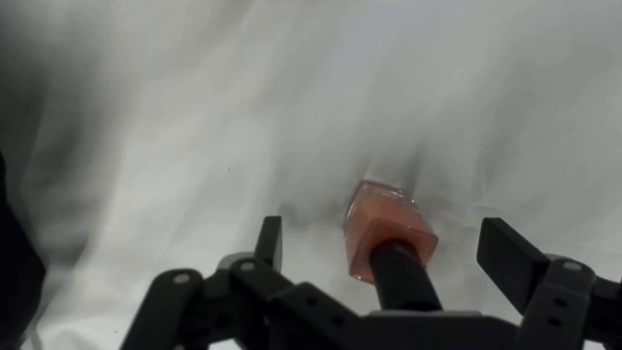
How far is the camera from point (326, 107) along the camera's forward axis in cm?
16.6

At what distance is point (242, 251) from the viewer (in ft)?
0.614

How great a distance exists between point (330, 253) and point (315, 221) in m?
0.020

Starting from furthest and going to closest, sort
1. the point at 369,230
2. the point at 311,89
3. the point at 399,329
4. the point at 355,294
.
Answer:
the point at 355,294, the point at 311,89, the point at 369,230, the point at 399,329

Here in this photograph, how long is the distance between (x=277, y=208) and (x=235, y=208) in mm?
21

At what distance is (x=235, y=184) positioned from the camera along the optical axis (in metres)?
0.178

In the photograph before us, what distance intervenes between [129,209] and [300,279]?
9.3 cm

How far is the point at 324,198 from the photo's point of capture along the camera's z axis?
179 millimetres

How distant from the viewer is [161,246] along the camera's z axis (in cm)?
18.9

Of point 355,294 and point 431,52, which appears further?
point 355,294

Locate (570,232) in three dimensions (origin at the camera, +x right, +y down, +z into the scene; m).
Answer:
(0.126, 0.028, 0.180)

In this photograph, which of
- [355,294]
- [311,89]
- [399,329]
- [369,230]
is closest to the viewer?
[399,329]

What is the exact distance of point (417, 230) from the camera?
0.143 metres

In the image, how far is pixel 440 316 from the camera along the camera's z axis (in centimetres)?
9.6

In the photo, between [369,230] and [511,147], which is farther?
[511,147]

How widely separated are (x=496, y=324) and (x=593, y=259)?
132mm

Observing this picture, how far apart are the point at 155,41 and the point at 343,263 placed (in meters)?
0.136

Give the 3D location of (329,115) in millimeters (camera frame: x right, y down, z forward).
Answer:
(8, -27, 167)

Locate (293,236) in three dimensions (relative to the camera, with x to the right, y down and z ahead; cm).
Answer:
(-0.9, 3.1, 18.5)

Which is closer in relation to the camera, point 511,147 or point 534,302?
point 534,302

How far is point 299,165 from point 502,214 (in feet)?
0.330

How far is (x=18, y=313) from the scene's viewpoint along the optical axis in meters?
0.179

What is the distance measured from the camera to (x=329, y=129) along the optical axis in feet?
0.553
